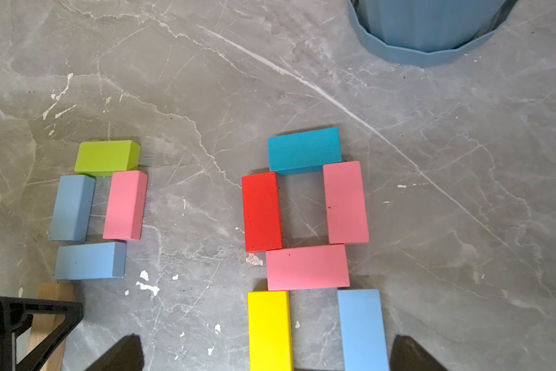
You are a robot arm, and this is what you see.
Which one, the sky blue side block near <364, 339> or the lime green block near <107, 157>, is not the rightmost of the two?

the lime green block

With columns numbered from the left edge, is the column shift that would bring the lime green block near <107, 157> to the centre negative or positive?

positive

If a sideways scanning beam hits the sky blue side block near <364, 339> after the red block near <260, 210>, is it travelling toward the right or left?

right

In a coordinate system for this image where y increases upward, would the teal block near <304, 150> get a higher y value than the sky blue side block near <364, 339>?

yes

